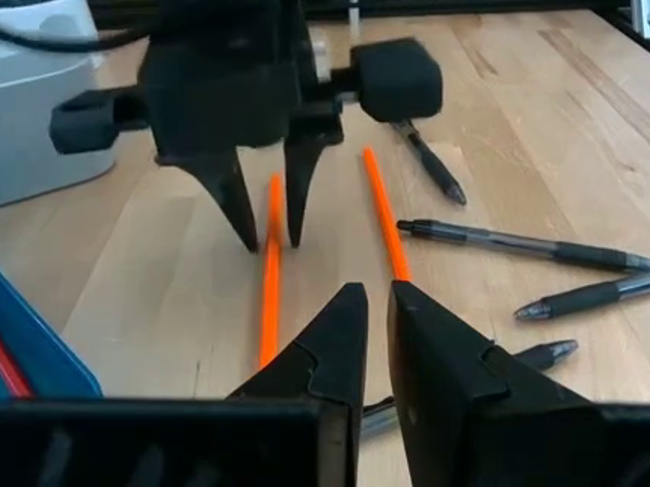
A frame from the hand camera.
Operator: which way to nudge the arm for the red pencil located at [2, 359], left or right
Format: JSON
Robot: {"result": "left"}
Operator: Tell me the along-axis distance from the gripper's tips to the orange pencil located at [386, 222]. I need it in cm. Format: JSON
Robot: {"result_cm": 17.8}
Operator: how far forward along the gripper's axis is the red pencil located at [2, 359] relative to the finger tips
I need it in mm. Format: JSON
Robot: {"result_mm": 89}
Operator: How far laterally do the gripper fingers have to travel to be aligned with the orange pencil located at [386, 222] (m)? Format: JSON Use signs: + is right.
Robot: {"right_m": 0.021}
